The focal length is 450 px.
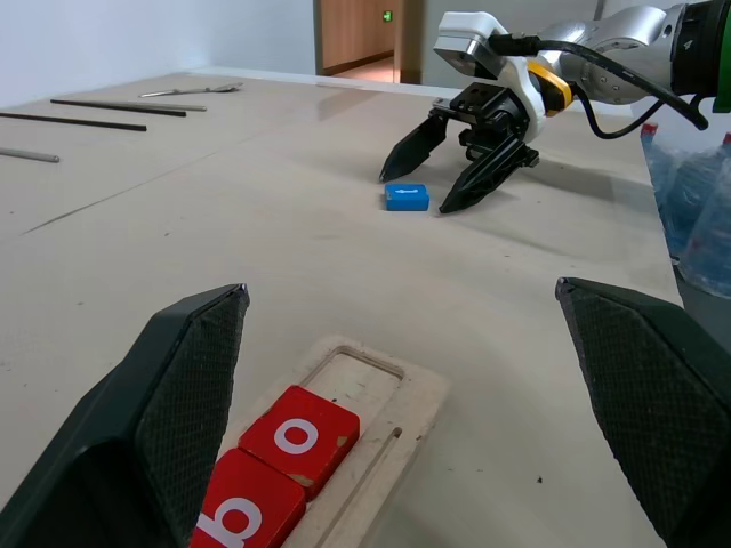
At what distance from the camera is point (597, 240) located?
29.6 cm

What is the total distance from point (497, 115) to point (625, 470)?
29.7cm

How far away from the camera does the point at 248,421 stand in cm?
17.0

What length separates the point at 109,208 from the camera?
33.6 cm

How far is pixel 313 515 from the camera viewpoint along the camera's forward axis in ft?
0.441

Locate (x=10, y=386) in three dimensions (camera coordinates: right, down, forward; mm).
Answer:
(-153, 47, 189)

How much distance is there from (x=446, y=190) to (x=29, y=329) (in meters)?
0.292

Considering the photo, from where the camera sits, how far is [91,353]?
205mm

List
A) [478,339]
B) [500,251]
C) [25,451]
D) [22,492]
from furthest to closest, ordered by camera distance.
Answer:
[500,251]
[478,339]
[25,451]
[22,492]

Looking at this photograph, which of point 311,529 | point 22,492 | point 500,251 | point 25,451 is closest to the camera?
point 22,492

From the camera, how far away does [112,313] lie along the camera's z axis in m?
0.229

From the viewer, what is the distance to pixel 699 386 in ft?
0.204

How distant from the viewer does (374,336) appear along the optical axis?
219 mm

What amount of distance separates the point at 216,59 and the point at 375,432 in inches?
41.88

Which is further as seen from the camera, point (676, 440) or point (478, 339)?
point (478, 339)

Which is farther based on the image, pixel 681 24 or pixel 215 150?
pixel 215 150

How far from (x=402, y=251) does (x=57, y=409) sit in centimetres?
19.4

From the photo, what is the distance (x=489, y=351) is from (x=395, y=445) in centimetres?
7.4

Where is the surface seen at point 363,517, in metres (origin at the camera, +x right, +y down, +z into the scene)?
(-0.001, 0.073, 0.136)

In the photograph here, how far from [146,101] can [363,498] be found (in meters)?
0.703

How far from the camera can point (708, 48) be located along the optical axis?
28.5 cm

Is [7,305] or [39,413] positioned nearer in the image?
[39,413]

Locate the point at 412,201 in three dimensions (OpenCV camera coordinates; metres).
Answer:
(0.033, -0.055, 0.327)
